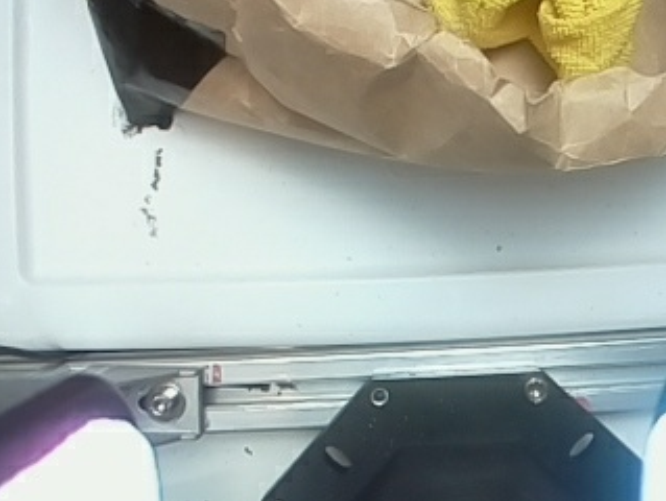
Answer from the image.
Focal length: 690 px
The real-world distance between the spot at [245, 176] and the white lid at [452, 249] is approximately 9.1 cm.
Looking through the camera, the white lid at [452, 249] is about 28.4 cm away.
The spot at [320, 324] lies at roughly 29.1 cm from the camera.
